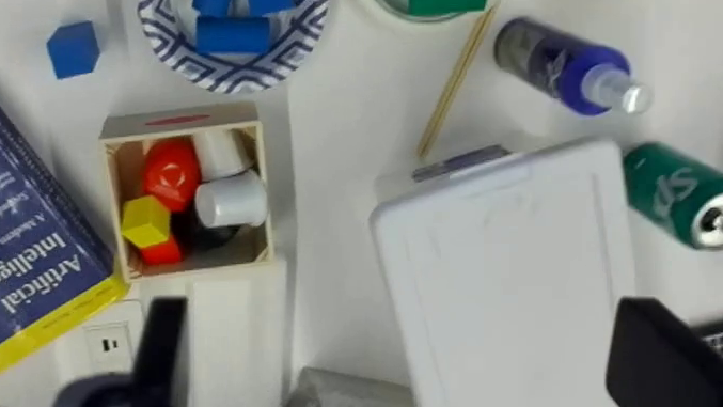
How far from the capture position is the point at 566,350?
29.13 inches

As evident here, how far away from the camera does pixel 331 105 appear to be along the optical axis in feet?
2.383

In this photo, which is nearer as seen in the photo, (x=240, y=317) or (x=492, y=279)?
(x=492, y=279)

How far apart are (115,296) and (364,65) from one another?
311 millimetres

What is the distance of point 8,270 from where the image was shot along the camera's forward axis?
0.663 m

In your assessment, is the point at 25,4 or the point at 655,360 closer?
the point at 655,360

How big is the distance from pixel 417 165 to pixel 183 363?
0.642 m

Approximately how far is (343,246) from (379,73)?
0.174 m

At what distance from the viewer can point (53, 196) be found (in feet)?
2.175

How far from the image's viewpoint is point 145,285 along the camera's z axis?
74.1 centimetres

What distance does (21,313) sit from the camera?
2.226 ft

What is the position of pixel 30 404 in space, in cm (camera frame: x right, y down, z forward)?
(-33.9, 20.7, 76.0)

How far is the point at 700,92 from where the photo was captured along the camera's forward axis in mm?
803

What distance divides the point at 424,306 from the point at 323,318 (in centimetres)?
15.4

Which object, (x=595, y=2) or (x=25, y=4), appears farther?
(x=595, y=2)

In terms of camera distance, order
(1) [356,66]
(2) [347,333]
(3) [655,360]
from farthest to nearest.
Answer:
(2) [347,333] → (1) [356,66] → (3) [655,360]

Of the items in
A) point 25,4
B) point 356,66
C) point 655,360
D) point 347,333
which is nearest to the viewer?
point 655,360

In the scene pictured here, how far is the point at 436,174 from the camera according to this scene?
2.430ft

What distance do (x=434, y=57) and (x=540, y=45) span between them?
3.84 inches

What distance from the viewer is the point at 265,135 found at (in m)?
0.722

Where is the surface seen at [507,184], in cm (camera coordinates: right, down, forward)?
(11.7, -1.5, 66.5)

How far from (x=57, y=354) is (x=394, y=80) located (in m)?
0.423

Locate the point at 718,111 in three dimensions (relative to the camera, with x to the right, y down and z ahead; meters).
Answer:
(0.338, -0.087, 0.815)
